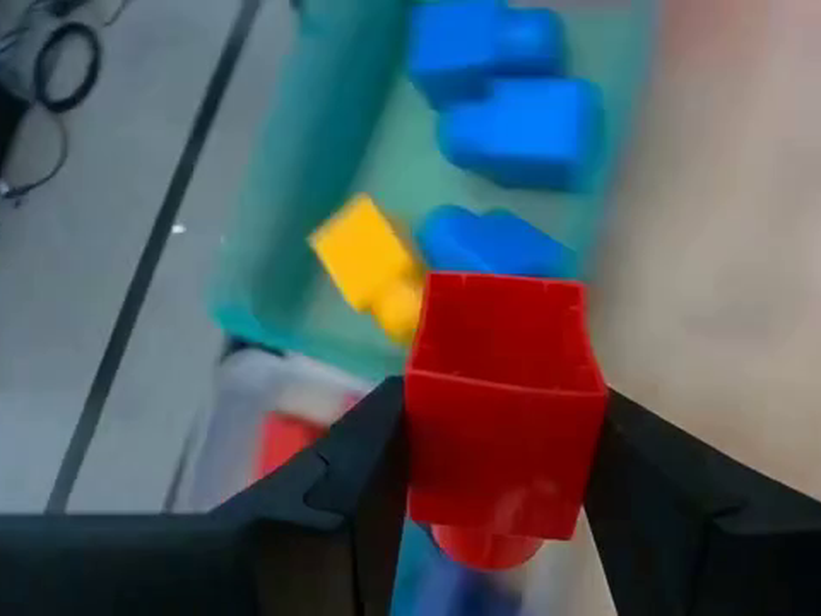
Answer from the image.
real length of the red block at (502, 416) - 56 mm.
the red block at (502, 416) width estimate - 30 mm.
